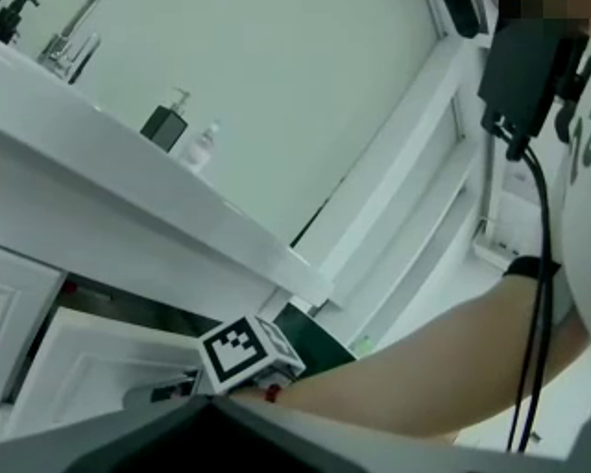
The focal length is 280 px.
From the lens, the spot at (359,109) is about 4.6 ft away.
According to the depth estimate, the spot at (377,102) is 4.9 ft from the camera.
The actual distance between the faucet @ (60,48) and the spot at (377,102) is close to 4.8 ft.
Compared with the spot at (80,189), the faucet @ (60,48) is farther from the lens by 0.5 ft.
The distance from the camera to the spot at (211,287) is 1.1 ft.
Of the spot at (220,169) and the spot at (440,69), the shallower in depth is the spot at (220,169).
